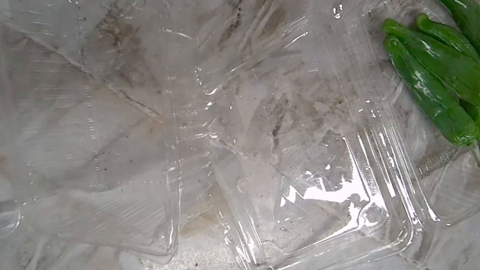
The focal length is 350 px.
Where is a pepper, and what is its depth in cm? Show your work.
Pixel: (435, 100)
Endpoints: (384, 40), (471, 143)
Size in pixels = sqrt((471 - 384)^2 + (143 - 40)^2) = 135 px
True size ≈ 10.3 cm
Depth = focal length * true size / size in pixels = 350 * 10.3 / 135 = 26.7 cm
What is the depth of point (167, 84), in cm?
26.4
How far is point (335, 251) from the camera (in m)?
0.299
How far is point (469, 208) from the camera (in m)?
0.308
